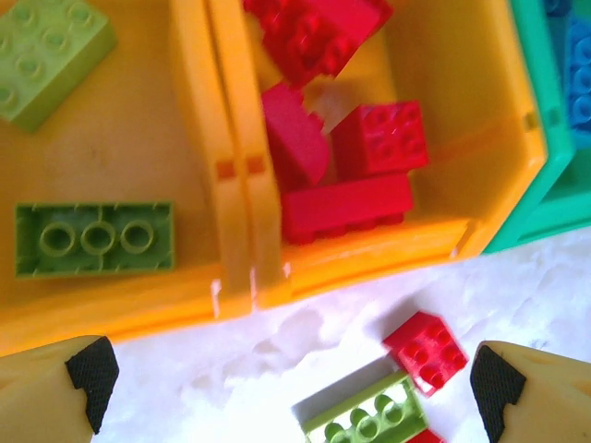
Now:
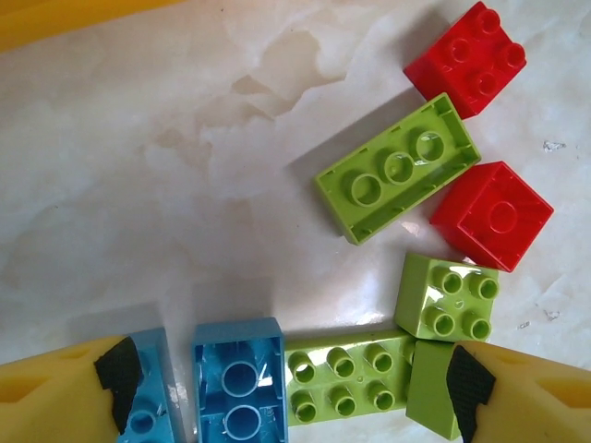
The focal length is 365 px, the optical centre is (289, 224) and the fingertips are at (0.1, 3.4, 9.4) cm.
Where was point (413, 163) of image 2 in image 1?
[378, 425]
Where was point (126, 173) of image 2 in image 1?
[165, 405]
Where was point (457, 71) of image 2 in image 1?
[418, 367]
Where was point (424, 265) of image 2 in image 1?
out of view
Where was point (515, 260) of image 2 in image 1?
out of view
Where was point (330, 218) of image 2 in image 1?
out of view
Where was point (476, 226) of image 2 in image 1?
out of view
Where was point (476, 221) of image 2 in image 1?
out of view
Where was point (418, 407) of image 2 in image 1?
out of view
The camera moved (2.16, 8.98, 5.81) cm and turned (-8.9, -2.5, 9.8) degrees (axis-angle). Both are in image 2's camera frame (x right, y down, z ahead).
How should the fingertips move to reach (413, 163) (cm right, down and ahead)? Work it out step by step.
Same point in image 1: (378, 425)
Lens distortion: small
Corrected for the turn = (378, 425) rotated by (8.9, 2.5, -9.8) degrees = (415, 341)
Parallax in y = 341 − 163 = 178 px
Pixels from centre = 341 − 224 = 117 px
Depth = (focal length × move down − pixels from centre × move ahead) / parallax = (365 × 8.98 − 117 × 5.81) / 178 = (3277.7 − 679.77) / 178 = 2597.93 / 178 = 14.6 cm
Right of the camera = (x − centre x) × depth / focal length = (413 − 289) × 14.6 / 365 = 5.0 cm
Down from the camera = (y − centre y) × depth / focal length = (163 − 224) × 14.6 / 365 = -2.4 cm
Offset = (right, down, depth) − fingertips = (5.0, -2.4, 14.6) − (0.1, 3.4, 9.4) = (4.9, -5.8, 5.2) cm
Would closing now pinch that exact spot? no
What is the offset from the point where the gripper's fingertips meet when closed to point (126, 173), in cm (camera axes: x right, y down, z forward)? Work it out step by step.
Same point in image 1: (165, 405)
Lens distortion: small
Corrected for the turn = (165, 405) rotated by (8.9, 2.5, -9.8) degrees = (215, 353)
Parallax in y = 353 − 173 = 180 px
Pixels from centre = 353 − 224 = 129 px
Depth = (focal length × move down − pixels from centre × move ahead) / parallax = (365 × 8.98 − 129 × 5.81) / 180 = (3277.7 − 749.49) / 180 = 2528.21 / 180 = 14.0 cm
Right of the camera = (x − centre x) × depth / focal length = (126 − 289) × 14.0 / 365 = -6.3 cm
Down from the camera = (y − centre y) × depth / focal length = (173 − 224) × 14.0 / 365 = -2.0 cm
Offset = (right, down, depth) − fingertips = (-6.3, -2.0, 14.0) − (0.1, 3.4, 9.4) = (-6.4, -5.4, 4.6) cm
Would closing now pinch that exact spot? no
